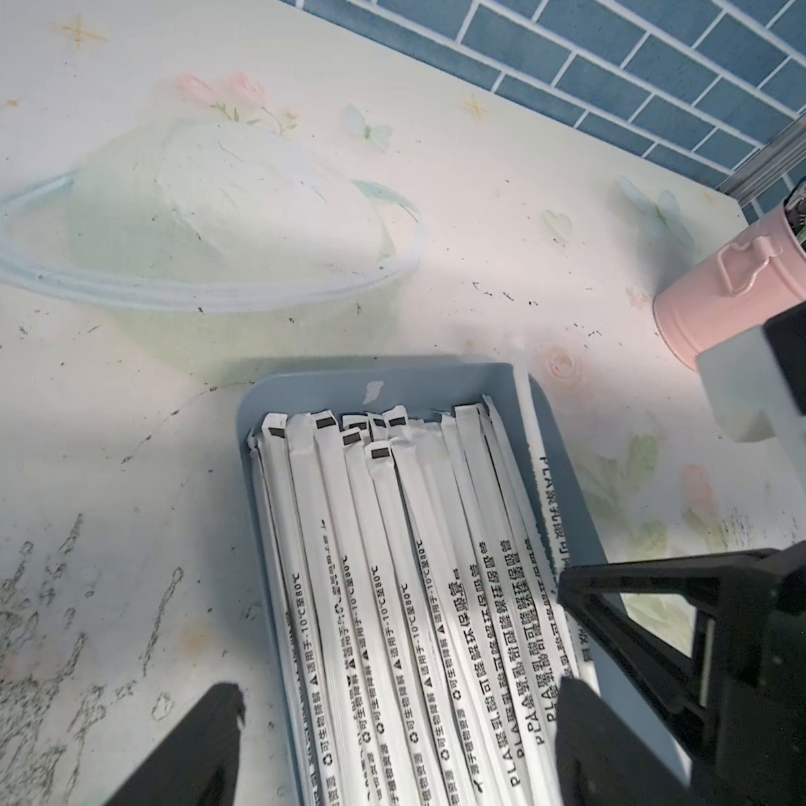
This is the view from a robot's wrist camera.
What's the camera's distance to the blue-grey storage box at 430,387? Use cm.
26.4
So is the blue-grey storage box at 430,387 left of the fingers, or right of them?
right
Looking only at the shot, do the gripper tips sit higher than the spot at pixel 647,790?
yes
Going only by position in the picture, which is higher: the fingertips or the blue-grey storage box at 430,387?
the blue-grey storage box at 430,387
